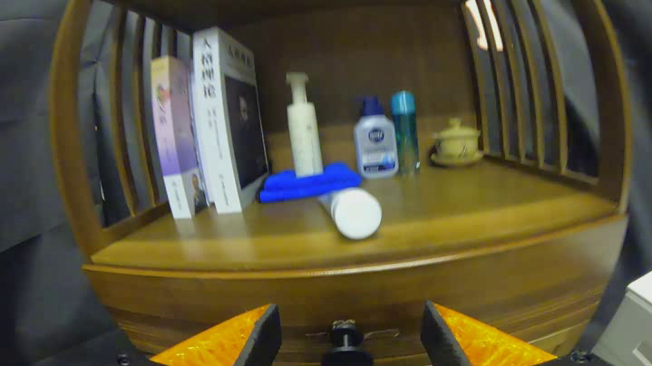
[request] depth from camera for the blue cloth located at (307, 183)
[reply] 389 mm
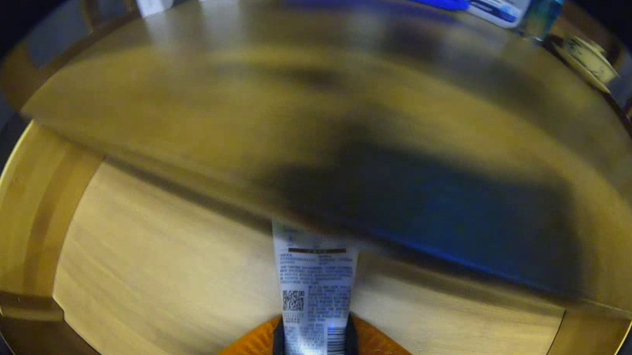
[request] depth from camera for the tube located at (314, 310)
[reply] 108 mm
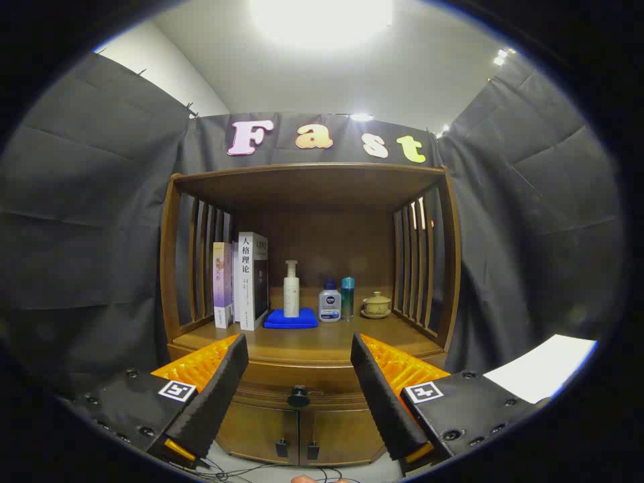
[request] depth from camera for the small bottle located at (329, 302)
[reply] 558 mm
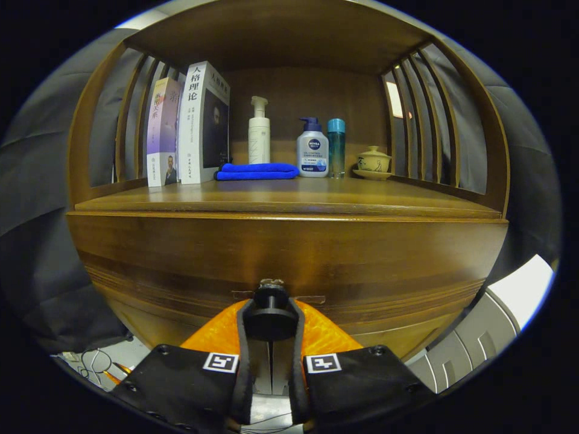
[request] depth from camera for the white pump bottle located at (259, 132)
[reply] 340 mm
